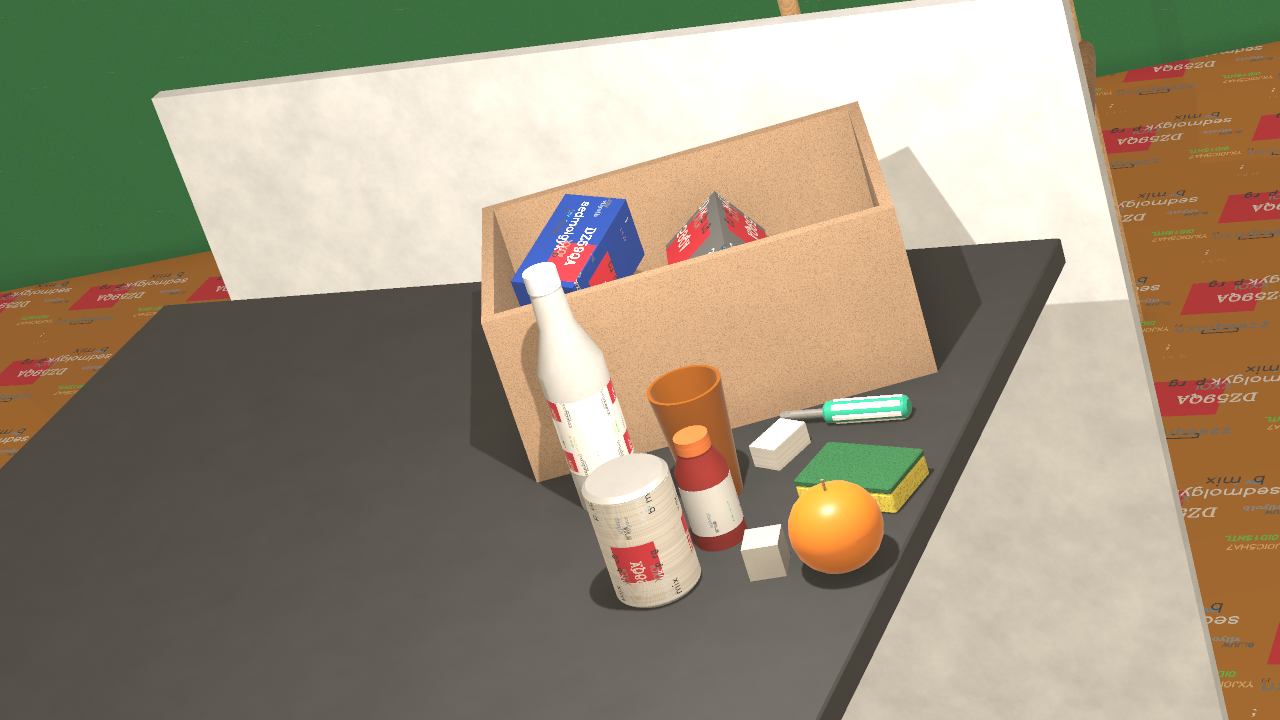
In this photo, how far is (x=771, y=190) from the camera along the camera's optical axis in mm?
2586

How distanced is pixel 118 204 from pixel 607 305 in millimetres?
3056

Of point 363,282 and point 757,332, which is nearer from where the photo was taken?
point 757,332

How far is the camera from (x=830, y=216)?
8.534 ft

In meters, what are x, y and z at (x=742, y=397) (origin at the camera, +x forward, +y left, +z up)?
(2.405, -0.093, -0.034)

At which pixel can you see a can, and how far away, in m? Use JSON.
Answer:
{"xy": [641, 530], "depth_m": 2.152}

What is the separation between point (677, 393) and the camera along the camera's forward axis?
230.8 cm

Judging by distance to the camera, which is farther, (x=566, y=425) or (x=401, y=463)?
(x=401, y=463)

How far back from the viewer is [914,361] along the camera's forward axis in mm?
2398

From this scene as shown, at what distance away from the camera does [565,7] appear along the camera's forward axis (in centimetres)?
487.5

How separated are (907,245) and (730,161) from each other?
0.306 m

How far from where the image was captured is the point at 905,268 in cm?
235.6

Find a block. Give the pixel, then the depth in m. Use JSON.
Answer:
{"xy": [765, 552], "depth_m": 2.167}

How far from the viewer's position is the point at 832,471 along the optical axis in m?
2.250

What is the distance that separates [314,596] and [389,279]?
78.0 centimetres

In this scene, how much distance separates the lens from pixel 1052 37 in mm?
2606

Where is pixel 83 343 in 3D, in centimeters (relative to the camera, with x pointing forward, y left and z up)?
(502.2, 105.5, 3.1)

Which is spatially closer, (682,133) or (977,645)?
(682,133)

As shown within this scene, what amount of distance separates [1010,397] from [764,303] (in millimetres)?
570
